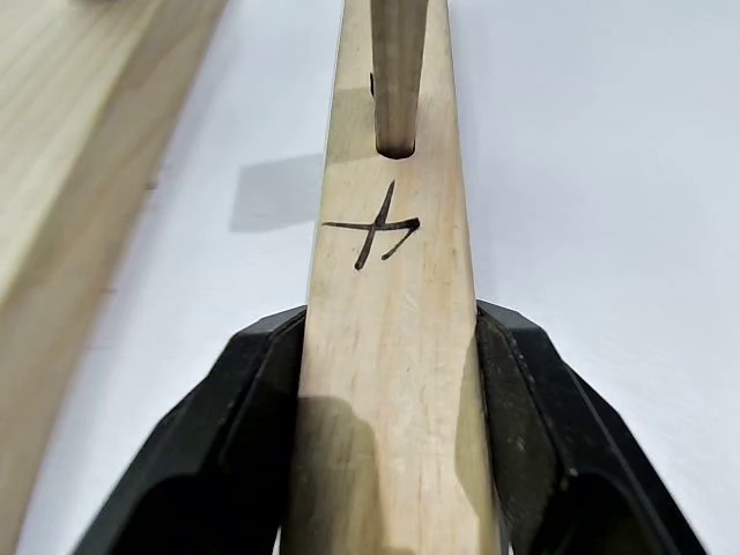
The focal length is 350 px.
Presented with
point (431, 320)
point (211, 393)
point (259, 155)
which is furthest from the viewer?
point (259, 155)

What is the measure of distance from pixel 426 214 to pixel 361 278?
0.025 m

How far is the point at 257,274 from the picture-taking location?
12.0cm

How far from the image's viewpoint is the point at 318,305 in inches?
3.36

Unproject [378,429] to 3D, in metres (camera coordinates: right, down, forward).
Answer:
(-0.001, 0.028, 0.074)

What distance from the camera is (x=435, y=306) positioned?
0.085 m

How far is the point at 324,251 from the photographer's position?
9.2 cm

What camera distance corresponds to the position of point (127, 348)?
4.29 inches

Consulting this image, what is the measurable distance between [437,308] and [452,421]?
0.026 meters

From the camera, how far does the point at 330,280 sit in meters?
0.088

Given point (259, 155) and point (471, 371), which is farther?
point (259, 155)

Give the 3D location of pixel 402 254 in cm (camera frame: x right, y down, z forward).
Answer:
(0.5, -1.0, 9.0)

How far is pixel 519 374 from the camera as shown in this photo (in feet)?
0.208

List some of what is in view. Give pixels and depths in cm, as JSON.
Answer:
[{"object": "leg", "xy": [386, 289], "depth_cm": 8.7}]

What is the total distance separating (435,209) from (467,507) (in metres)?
0.070

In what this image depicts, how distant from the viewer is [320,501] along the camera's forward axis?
0.069m

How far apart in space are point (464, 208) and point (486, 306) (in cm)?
2.8

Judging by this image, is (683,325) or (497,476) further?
(683,325)
